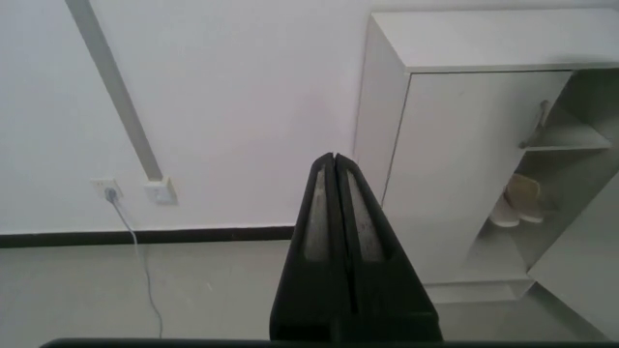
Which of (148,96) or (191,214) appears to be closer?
(148,96)

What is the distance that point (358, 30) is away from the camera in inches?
26.46

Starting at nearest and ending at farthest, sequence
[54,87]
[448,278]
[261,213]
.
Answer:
[54,87]
[448,278]
[261,213]

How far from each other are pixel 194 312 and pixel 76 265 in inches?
18.24

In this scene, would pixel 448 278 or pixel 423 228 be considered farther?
pixel 448 278

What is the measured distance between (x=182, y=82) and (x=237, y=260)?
2.000ft

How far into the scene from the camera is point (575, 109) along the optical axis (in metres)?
0.744

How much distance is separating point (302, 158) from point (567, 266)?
0.730 m

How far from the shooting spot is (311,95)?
768 millimetres

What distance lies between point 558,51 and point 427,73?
0.218m

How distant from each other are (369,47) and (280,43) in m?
0.189

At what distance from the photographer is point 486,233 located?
0.996 meters

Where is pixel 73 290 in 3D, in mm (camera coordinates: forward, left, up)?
(1015, 751, -360)

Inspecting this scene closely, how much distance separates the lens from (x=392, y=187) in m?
0.588

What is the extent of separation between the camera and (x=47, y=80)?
28.21 inches

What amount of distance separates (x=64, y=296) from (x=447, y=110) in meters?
1.211

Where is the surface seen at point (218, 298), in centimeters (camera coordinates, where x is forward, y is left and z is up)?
(99.6, 28.3, -37.6)

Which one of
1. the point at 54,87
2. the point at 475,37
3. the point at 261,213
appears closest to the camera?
the point at 475,37

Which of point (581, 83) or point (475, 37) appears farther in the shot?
point (581, 83)

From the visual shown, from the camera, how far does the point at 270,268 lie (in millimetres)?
1063

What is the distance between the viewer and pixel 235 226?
1.089 meters

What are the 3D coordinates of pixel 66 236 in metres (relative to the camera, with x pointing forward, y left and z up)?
(1.083, 0.828, -0.199)

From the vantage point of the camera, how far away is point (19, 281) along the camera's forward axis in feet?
3.391
